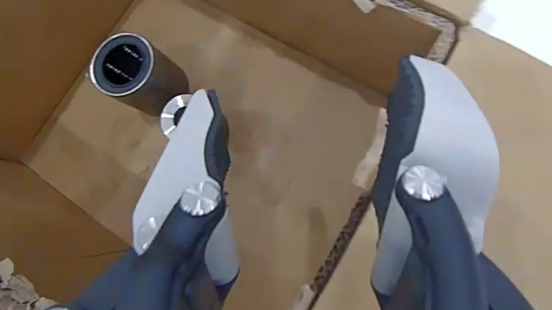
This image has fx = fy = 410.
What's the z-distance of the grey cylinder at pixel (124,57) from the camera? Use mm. Around 328 millimetres.
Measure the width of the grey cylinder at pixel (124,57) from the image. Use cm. Around 4.5 centimetres across.
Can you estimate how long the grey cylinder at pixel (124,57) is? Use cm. Best guess, 6.6 centimetres.
